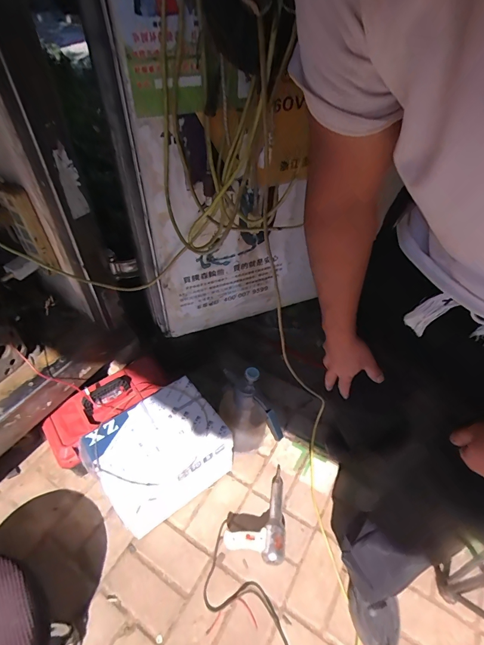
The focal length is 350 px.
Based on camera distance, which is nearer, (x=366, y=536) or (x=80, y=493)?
(x=366, y=536)

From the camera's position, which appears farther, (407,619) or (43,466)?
(43,466)

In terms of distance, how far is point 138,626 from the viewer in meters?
0.797

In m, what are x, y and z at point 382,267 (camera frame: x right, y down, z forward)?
(0.210, -0.082, 0.534)

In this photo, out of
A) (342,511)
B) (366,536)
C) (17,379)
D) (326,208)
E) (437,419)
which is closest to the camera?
(326,208)

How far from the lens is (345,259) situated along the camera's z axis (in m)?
0.463

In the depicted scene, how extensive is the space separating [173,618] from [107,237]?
1.058 meters

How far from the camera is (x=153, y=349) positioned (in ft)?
4.144

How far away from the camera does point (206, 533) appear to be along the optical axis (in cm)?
93.5

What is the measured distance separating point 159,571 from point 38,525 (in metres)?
0.347

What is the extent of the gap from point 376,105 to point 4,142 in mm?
766

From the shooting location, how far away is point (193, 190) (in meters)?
0.702

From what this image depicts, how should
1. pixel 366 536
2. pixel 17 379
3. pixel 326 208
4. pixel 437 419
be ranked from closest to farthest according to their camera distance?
1. pixel 326 208
2. pixel 437 419
3. pixel 366 536
4. pixel 17 379

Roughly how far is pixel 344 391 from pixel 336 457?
20.38 inches

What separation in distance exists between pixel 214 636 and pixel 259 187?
98.9 centimetres

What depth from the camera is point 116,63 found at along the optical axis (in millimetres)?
561

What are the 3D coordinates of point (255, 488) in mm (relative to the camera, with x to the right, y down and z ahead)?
(38, 480, 1020)

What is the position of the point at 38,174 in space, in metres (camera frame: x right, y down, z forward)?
(-0.403, -0.293, 0.699)

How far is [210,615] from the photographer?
813 millimetres

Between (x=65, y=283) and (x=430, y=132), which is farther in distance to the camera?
(x=65, y=283)

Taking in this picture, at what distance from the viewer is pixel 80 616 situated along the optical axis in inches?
31.54

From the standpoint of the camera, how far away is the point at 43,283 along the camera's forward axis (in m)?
0.997

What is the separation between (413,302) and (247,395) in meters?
0.513
